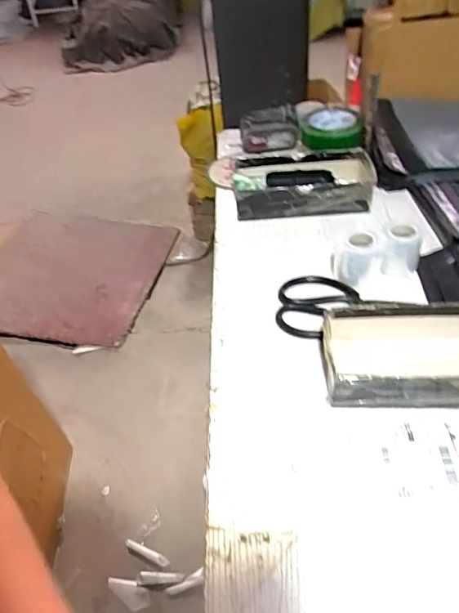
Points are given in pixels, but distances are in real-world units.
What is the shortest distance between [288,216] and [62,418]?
1.09 meters

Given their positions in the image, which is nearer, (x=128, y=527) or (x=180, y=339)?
(x=128, y=527)

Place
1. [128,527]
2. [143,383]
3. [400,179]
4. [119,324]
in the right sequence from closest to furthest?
1. [400,179]
2. [128,527]
3. [143,383]
4. [119,324]

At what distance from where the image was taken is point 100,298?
183.5cm

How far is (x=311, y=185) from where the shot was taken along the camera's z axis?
2.379 feet

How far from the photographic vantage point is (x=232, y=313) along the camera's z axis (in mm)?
624

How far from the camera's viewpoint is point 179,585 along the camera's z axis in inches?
44.23

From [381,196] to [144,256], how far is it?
4.489 feet

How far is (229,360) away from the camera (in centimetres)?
57.0

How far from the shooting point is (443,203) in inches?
28.61

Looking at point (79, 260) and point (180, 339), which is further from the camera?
point (79, 260)

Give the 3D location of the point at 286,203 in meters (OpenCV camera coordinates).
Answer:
(0.090, -0.163, 0.742)

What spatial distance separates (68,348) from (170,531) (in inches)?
30.54

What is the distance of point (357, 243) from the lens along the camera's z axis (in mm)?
611

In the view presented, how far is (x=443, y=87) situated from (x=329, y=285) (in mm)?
1238

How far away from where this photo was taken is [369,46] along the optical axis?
0.92 meters

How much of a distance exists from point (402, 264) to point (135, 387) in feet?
3.72

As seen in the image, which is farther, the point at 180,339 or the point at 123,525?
the point at 180,339

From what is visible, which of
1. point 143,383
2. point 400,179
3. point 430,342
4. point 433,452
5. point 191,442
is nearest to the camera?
point 433,452

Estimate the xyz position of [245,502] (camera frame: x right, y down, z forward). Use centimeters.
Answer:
(1.5, 18.6, 44.4)

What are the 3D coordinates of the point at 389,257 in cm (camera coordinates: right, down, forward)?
(21.3, -6.5, 62.3)

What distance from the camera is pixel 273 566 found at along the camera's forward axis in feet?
1.31

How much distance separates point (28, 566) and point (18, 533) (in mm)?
24
